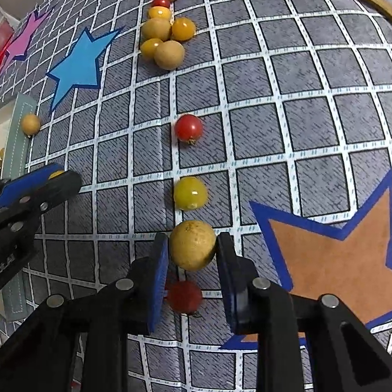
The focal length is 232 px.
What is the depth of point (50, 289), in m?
0.193
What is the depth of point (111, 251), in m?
0.173
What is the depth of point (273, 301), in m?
0.063
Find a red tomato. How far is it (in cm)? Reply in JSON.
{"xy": [188, 127], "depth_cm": 15.1}
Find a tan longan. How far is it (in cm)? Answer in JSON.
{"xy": [192, 245], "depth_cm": 11.0}
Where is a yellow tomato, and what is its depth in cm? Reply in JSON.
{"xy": [190, 192], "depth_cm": 14.2}
